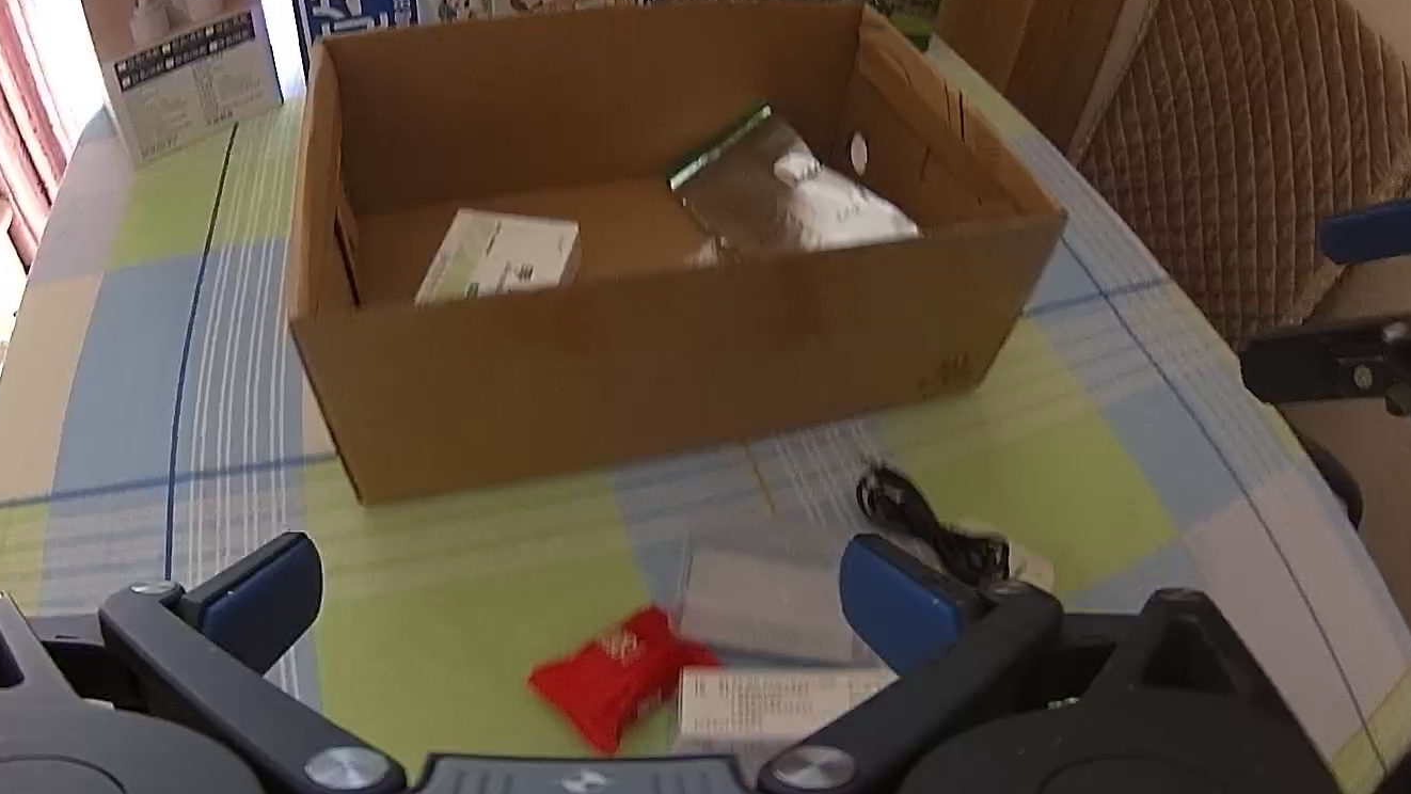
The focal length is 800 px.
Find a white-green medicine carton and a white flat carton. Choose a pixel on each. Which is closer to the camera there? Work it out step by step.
White-green medicine carton: pixel (503, 256), depth: about 40.1 cm
White flat carton: pixel (770, 704), depth: about 26.6 cm
Comparison: 26.6 < 40.1
Closer to the camera: white flat carton
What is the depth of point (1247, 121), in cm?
67.9
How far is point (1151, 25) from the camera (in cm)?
77.7
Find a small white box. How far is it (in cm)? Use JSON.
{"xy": [172, 11], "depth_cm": 43.7}
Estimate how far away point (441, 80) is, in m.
0.41
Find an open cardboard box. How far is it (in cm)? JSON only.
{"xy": [684, 374], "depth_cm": 31.7}
